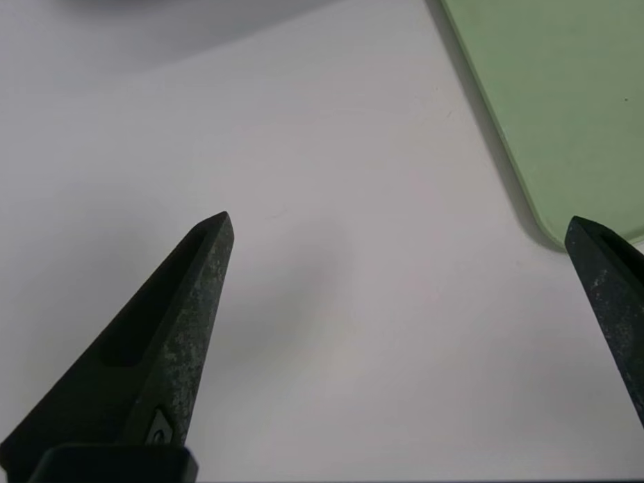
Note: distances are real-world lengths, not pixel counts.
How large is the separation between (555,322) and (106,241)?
0.949ft

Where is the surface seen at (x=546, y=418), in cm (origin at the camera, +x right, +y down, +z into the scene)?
(13.1, 10.3, 24.8)

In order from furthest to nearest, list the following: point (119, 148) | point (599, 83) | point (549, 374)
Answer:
point (119, 148) > point (599, 83) > point (549, 374)

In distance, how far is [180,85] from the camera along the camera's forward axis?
0.320 metres

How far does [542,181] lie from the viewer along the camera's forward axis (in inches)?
10.59

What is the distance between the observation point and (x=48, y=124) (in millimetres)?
329

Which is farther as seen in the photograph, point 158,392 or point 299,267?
point 299,267

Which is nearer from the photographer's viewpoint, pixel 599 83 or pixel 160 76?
pixel 599 83

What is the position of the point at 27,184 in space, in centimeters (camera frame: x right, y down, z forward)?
(-19.9, -3.9, 32.3)

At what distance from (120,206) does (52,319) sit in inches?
3.29

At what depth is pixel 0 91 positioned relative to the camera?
33.9 centimetres

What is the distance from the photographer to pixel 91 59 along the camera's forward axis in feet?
1.095

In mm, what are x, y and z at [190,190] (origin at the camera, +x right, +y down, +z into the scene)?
(-86, -33, 305)

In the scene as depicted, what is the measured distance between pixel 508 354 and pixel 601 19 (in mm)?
229

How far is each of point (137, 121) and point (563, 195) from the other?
0.287 meters

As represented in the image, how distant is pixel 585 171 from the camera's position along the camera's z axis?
0.873 feet

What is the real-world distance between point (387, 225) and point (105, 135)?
20.3 cm

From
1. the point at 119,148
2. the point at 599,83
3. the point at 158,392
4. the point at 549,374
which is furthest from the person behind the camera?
the point at 119,148

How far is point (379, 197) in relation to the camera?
0.935 feet

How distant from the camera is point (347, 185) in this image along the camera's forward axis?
0.290 metres

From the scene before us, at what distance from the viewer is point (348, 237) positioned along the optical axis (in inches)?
11.16

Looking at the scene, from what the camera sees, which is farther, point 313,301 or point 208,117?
point 208,117

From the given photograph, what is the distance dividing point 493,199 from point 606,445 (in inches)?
6.21
